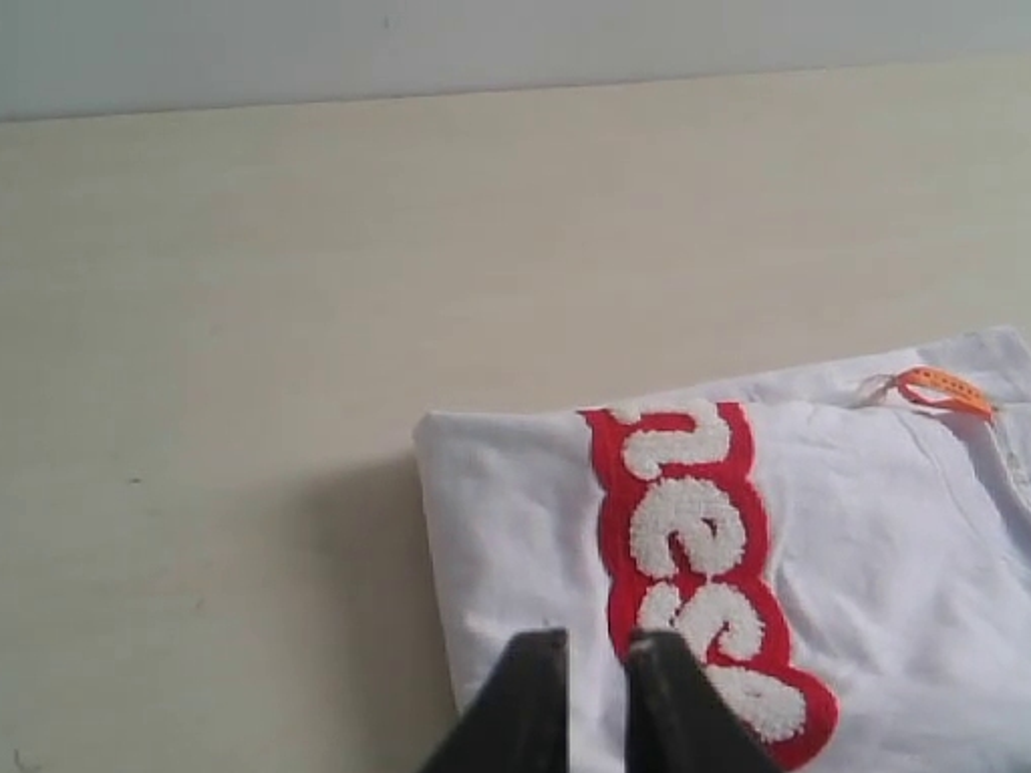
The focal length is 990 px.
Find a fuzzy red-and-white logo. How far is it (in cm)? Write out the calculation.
Location: (681, 518)
Edge pixels: (608, 616), (766, 566)
Size in pixels = √((766 - 608)² + (616 - 566)²) = 166 px
Actual size ≈ 6.5 cm
Depth = focal length × actual size / size in pixels = 990 × 6.5 / 166 = 38.8 cm
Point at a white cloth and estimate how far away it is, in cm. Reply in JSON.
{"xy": [1015, 649], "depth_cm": 37.6}
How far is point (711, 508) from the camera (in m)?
0.380
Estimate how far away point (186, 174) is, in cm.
50.0
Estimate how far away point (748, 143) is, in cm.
61.6
